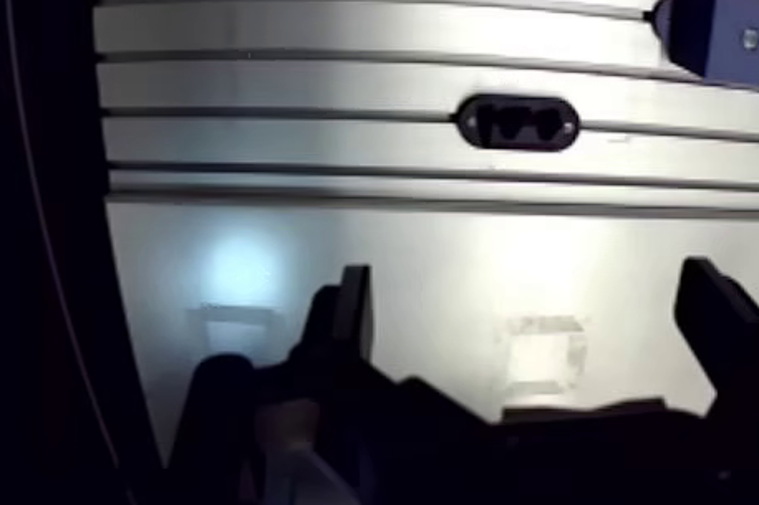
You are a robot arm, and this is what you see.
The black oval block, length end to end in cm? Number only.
11.0

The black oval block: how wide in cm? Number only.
4.6

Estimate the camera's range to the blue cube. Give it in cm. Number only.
43.2

